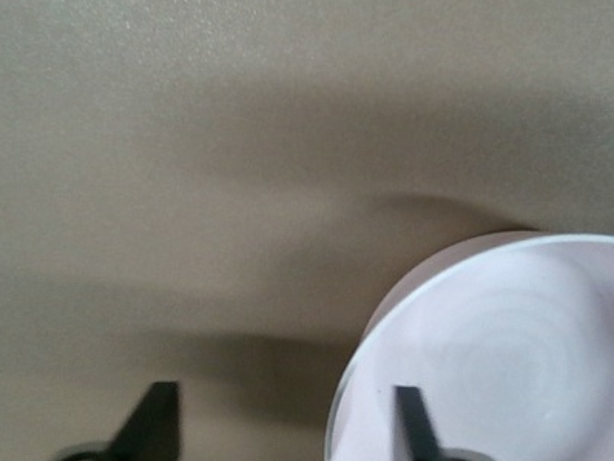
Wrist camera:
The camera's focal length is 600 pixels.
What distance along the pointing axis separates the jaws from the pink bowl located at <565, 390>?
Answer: Looks like 3.2 cm.
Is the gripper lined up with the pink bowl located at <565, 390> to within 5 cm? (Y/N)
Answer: N
